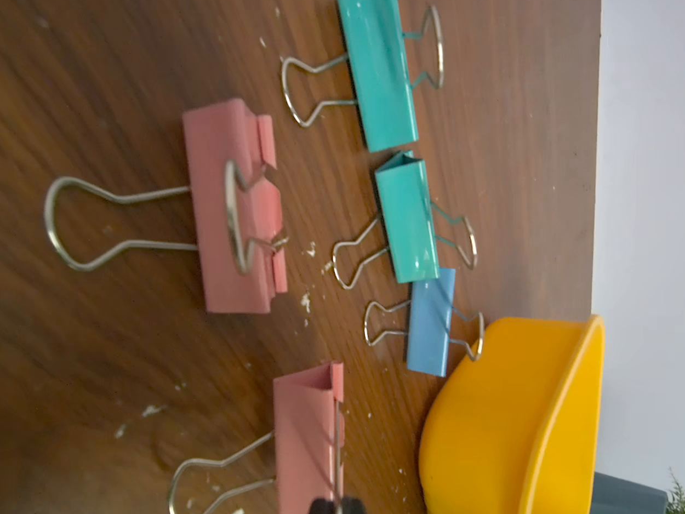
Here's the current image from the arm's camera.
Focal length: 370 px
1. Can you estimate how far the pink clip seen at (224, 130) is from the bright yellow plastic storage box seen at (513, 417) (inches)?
6.9 inches
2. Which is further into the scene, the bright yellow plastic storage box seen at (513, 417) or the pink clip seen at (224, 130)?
The bright yellow plastic storage box
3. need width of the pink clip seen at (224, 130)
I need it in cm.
2.5 centimeters
